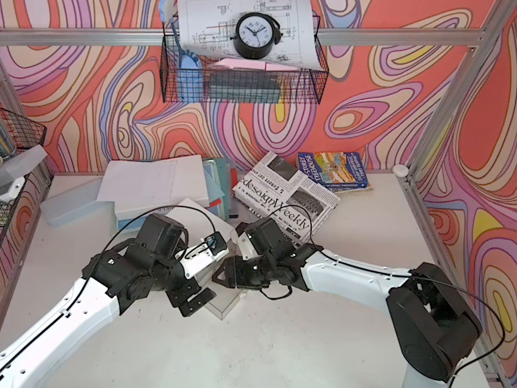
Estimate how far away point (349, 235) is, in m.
1.082
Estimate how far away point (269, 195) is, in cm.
107.1
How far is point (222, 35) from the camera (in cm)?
85.1
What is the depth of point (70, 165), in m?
1.243
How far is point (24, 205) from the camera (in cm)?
114.5
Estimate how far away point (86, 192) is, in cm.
116.2
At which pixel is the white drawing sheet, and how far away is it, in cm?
(206, 22), 85.3 cm
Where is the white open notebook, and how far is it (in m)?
(137, 189), 1.109 m
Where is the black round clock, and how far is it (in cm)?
(256, 34), 81.2 cm
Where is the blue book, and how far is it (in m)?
(343, 170), 1.164 m
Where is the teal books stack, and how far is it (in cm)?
(222, 192), 111.6 cm
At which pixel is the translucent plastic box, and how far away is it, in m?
(70, 198), 1.161 m
